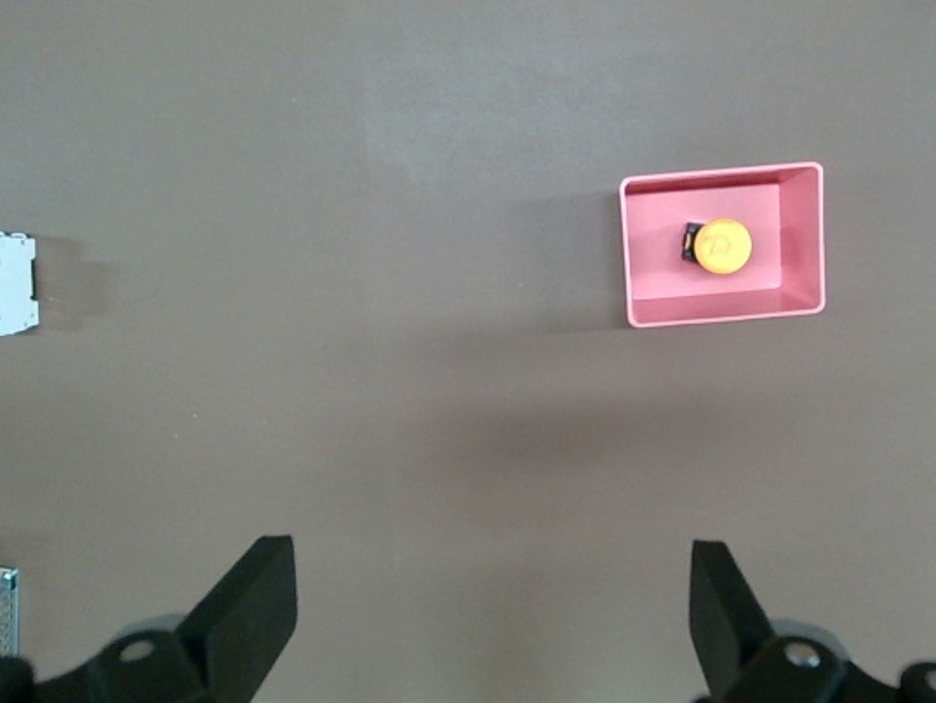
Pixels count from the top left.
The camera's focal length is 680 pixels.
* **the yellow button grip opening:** 1.5 inches
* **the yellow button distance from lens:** 18.5 inches
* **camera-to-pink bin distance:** 21.4 inches
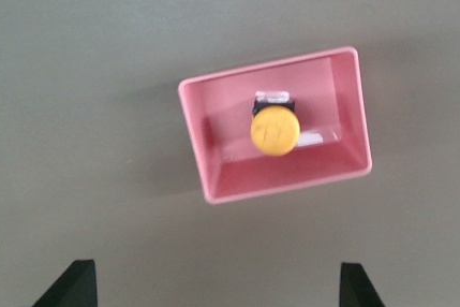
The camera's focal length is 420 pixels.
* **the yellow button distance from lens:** 12.8 inches
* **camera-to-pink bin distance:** 15.8 inches
